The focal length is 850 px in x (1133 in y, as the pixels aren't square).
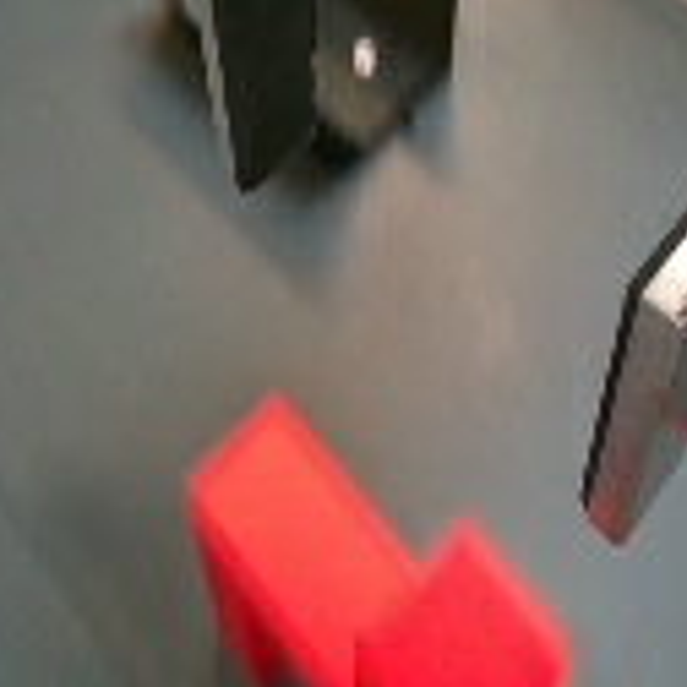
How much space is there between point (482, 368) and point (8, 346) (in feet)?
0.579

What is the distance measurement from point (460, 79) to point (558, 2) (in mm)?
64

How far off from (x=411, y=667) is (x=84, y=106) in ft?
0.936

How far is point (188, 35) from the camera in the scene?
15.85 inches

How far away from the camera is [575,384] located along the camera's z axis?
31.2cm

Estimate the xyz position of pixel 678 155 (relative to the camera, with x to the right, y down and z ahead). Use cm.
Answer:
(14.3, -6.0, 36.5)

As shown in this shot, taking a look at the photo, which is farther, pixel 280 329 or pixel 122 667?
pixel 280 329

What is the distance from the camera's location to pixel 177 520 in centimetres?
28.8

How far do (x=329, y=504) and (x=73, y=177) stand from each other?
20.2cm

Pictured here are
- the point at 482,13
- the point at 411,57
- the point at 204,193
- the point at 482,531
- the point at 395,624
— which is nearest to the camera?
the point at 395,624

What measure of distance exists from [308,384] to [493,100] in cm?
13.8

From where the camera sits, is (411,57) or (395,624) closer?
(395,624)

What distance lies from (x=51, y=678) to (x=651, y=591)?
0.188 m

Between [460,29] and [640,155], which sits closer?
[640,155]

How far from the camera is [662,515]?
284 millimetres

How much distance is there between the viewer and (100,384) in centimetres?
31.5

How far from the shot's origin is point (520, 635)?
16.0 cm

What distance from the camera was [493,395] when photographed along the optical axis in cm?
31.0

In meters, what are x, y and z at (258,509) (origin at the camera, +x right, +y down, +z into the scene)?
(-0.021, 0.031, 0.212)

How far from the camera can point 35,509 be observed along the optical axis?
291 millimetres

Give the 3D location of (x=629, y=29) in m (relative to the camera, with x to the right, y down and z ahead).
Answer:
(0.133, -0.109, 0.403)

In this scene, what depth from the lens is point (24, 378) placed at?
12.44 inches

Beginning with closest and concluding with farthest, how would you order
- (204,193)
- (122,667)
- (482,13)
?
1. (122,667)
2. (204,193)
3. (482,13)
